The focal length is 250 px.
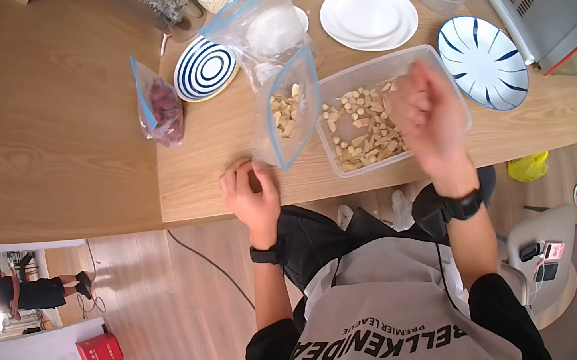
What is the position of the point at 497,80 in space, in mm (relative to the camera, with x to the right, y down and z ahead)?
(390, -186, 303)

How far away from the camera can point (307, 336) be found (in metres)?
0.336

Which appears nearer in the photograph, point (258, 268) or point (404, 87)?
point (404, 87)

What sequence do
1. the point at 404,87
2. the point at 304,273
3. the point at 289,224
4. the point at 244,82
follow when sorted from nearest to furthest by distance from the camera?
the point at 404,87 < the point at 244,82 < the point at 304,273 < the point at 289,224

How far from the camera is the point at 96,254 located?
1.881 metres

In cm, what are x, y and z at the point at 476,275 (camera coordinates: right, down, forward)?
(29.2, 15.0, 27.7)

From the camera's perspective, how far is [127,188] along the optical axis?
432mm

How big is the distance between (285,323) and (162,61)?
2.325 ft

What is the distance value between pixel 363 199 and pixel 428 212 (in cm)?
95.8

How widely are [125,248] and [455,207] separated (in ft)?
7.462

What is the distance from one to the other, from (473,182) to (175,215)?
542 mm

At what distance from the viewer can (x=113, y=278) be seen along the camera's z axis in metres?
1.781

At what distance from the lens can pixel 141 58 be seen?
502 mm

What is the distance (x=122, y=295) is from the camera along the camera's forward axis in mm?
1730

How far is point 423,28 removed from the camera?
353 millimetres

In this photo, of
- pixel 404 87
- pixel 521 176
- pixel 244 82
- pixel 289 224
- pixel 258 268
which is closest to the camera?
pixel 404 87

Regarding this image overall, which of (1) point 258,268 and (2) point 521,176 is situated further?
(2) point 521,176

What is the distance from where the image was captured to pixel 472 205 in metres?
0.225

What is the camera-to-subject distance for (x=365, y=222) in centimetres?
64.7

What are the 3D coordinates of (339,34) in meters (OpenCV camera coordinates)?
(0.095, -0.275, 0.396)

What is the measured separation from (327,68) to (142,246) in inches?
74.22

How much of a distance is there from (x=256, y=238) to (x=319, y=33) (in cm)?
40.5
